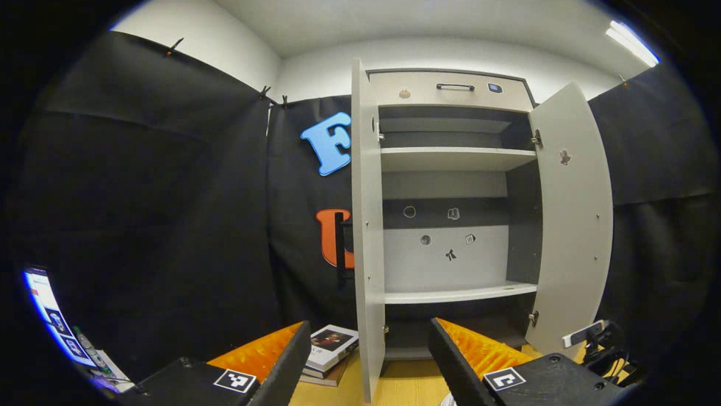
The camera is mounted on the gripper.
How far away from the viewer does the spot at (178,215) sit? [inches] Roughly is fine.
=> 23 inches
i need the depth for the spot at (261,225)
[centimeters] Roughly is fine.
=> 92 centimeters
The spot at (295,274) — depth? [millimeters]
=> 951 millimeters
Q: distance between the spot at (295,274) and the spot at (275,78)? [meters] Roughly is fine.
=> 1.53 meters
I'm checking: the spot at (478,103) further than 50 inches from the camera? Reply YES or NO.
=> NO
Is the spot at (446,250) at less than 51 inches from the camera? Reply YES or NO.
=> YES
